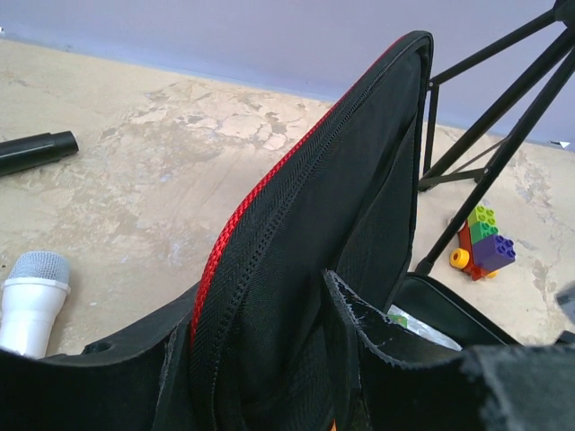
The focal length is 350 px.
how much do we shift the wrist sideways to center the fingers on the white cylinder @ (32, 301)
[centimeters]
left 20.7 cm
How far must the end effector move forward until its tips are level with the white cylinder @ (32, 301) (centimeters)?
~6.1 cm
